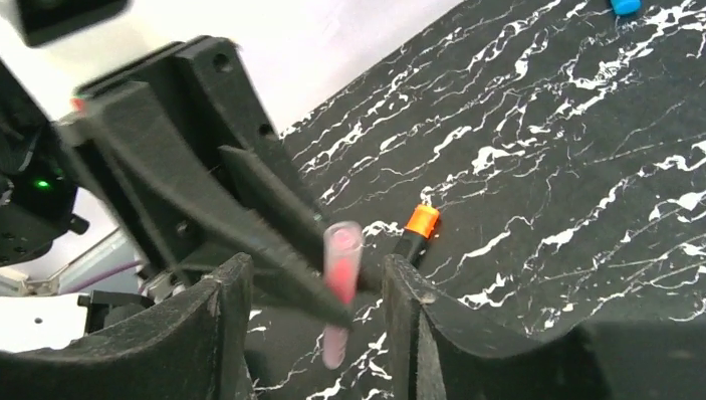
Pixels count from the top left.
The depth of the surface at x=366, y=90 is 64.1 centimetres.
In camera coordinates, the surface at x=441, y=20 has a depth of 65.7 centimetres.
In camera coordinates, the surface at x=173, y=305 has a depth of 9.5 centimetres.
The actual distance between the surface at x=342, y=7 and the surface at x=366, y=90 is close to 12.3 centimetres.
